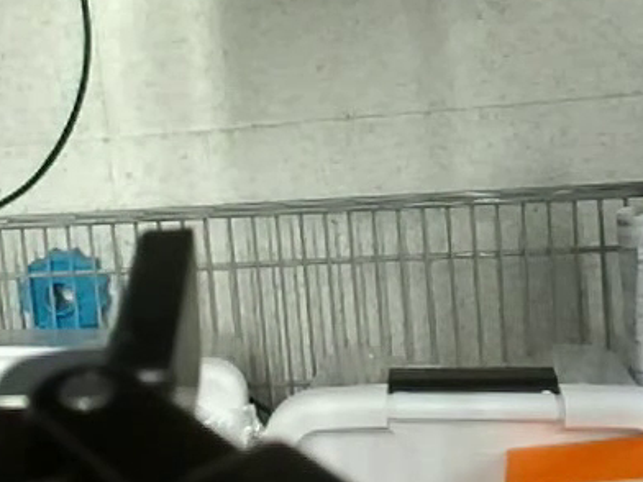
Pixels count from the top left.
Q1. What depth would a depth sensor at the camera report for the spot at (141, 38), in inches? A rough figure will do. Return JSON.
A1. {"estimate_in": 44}

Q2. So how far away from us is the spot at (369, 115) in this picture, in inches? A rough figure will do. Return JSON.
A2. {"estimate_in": 44}

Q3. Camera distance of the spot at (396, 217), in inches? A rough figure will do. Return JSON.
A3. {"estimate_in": 42}

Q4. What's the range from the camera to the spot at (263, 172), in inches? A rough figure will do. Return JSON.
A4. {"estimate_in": 45}

